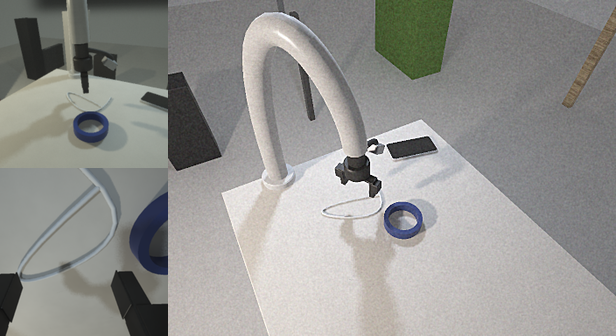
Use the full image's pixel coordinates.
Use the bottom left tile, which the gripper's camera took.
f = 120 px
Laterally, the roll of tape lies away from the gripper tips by 8.4 centimeters to the right.
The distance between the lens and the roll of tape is 12.1 centimeters.
